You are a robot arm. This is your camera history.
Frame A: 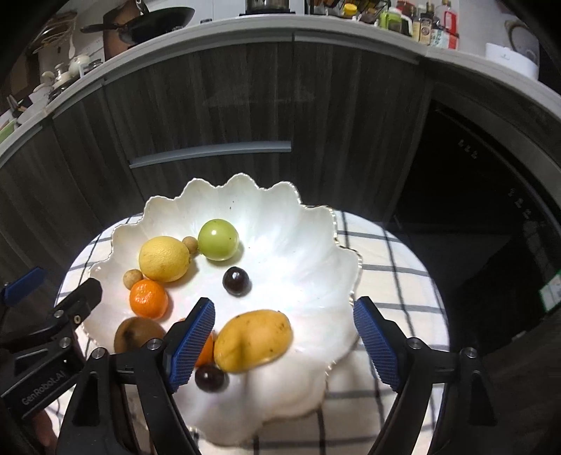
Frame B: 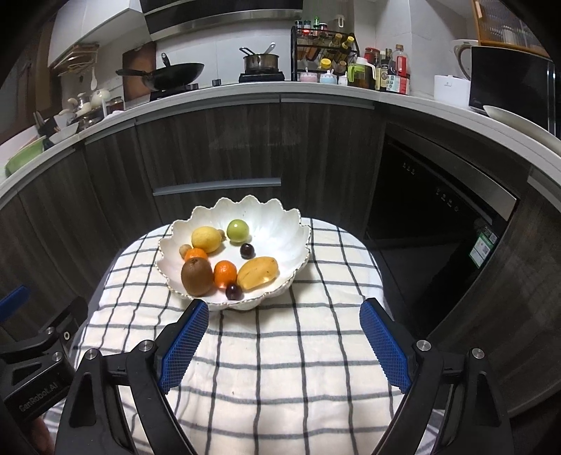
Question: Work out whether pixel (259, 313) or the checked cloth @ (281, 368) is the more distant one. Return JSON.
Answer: {"estimate": "pixel (259, 313)"}

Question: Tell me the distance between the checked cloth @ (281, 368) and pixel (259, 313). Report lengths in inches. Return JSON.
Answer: {"estimate_in": 3.9}

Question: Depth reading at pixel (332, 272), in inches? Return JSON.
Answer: {"estimate_in": 15.7}

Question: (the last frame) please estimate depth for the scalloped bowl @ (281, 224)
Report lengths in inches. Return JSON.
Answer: {"estimate_in": 17.8}

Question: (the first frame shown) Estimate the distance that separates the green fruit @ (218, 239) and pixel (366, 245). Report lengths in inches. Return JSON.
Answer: {"estimate_in": 7.5}

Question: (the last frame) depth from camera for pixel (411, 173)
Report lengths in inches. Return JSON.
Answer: {"estimate_in": 22.3}

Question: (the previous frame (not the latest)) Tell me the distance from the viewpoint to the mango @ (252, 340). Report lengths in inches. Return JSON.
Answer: {"estimate_in": 6.5}

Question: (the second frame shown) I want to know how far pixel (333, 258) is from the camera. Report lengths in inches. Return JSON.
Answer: {"estimate_in": 16.8}

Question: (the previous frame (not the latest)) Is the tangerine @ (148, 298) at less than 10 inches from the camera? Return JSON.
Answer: {"estimate": true}

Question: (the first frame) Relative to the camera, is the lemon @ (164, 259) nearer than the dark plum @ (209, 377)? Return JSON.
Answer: {"estimate": false}

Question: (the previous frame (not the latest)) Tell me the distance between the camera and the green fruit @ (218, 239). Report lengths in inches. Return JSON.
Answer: {"estimate_in": 8.9}

